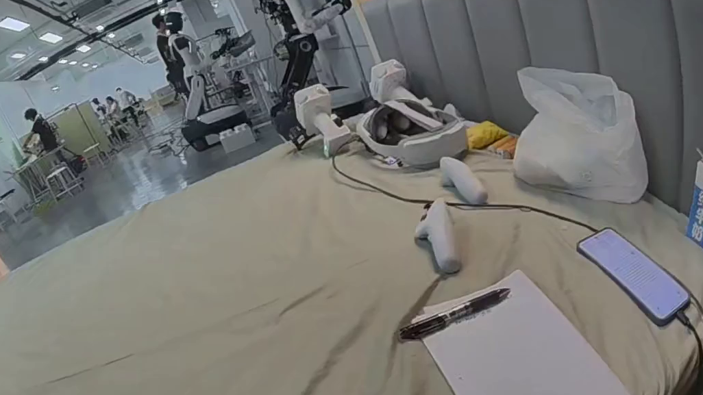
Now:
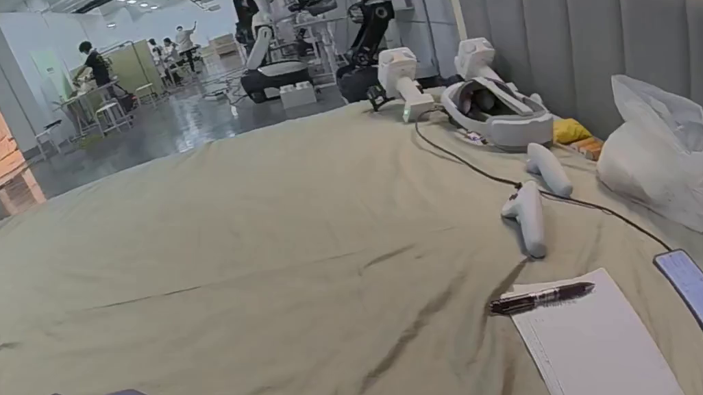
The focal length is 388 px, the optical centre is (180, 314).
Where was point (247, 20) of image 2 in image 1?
[178, 73]
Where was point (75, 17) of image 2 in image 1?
[19, 84]
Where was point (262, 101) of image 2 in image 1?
[204, 149]
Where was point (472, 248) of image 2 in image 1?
[383, 277]
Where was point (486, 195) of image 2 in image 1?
[398, 220]
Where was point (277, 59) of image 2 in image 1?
[216, 105]
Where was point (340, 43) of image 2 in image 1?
[272, 81]
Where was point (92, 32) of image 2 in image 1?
[37, 98]
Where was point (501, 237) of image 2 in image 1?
[414, 259]
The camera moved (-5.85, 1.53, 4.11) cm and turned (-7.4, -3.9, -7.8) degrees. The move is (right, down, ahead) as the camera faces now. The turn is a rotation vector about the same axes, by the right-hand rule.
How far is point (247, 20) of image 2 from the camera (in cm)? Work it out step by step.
Same point in image 1: (178, 73)
Lens distortion: too large to triangulate
Depth: about 328.6 cm
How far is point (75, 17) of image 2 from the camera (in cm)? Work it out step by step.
Same point in image 1: (19, 84)
Lens distortion: too large to triangulate
Depth: about 593.4 cm
